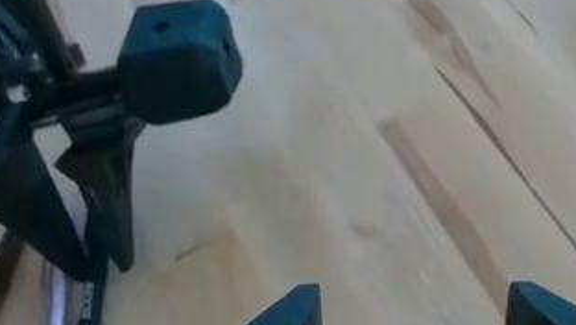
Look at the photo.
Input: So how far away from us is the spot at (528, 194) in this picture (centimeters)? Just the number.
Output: 26.8
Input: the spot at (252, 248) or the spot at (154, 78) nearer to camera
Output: spot at (154, 78)
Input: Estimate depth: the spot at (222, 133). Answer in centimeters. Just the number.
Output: 33.8
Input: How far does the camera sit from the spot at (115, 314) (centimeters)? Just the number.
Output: 30.1
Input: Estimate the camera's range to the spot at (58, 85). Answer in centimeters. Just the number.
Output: 26.3
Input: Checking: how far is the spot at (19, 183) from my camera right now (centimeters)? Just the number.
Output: 27.1
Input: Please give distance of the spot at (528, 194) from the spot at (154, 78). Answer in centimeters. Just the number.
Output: 17.0
